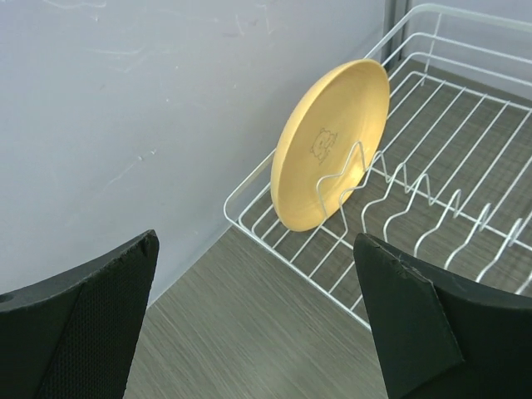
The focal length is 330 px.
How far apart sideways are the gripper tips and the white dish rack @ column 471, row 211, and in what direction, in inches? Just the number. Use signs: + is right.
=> 10.0
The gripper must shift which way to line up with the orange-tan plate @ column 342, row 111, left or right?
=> right
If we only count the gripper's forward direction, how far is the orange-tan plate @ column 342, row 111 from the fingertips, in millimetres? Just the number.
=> 224
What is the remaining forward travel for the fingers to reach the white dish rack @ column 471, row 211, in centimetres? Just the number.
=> 15.7
